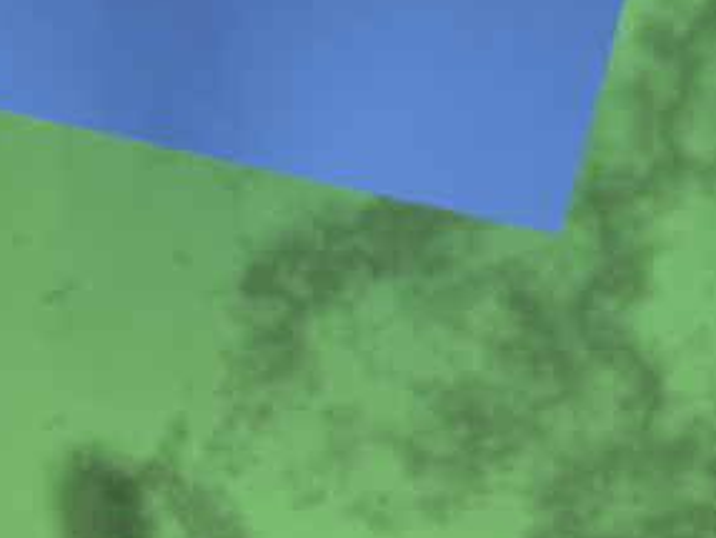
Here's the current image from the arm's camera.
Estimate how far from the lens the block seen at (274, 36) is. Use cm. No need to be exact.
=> I'd say 15 centimeters.
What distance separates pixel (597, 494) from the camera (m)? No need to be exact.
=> I'd estimate 0.20 meters.
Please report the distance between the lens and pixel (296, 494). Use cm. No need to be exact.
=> About 21 centimeters from the camera.
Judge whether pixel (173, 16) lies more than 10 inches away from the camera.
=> no
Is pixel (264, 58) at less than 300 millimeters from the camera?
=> yes
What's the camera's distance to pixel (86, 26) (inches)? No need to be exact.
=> I'd say 6 inches.
